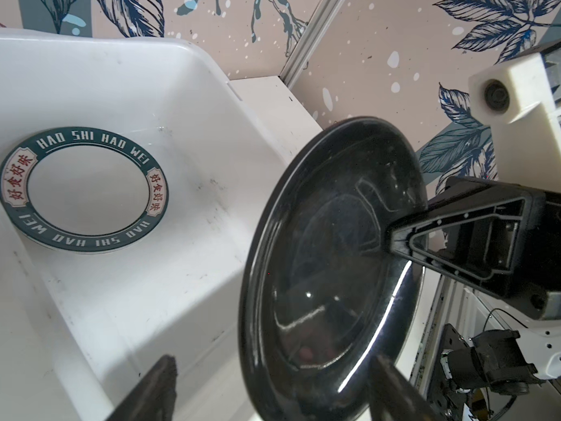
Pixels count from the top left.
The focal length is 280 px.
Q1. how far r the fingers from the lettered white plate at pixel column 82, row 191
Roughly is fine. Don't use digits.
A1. Thirty-six centimetres.

